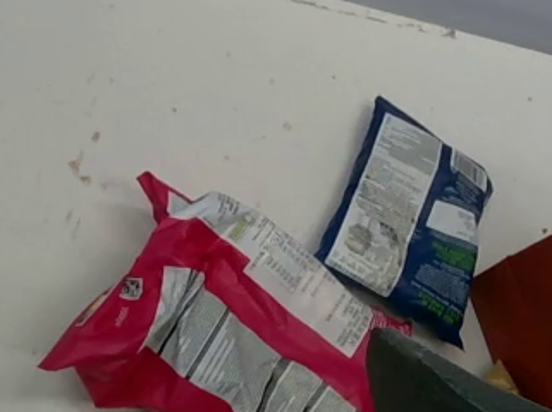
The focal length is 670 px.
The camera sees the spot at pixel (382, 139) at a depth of 57.4 cm.
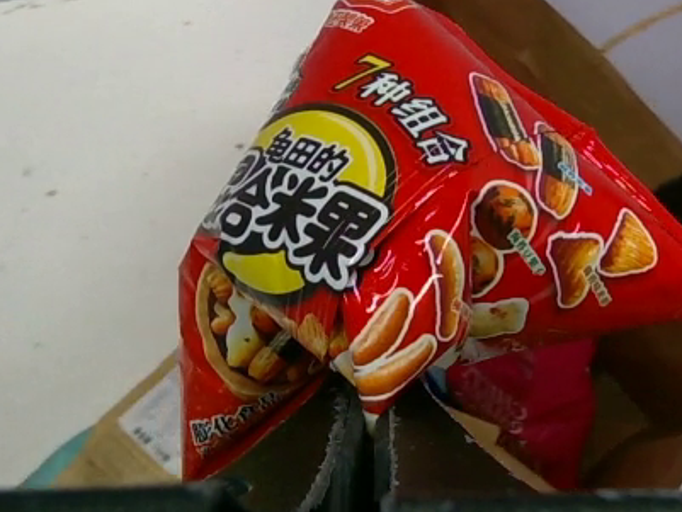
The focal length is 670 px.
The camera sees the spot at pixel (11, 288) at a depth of 50.8 cm.
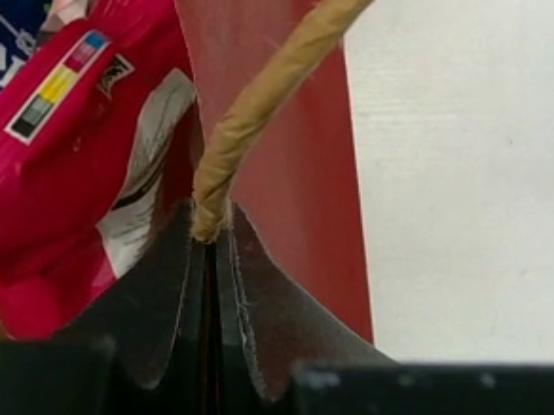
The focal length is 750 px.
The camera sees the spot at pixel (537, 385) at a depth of 3.5 cm.
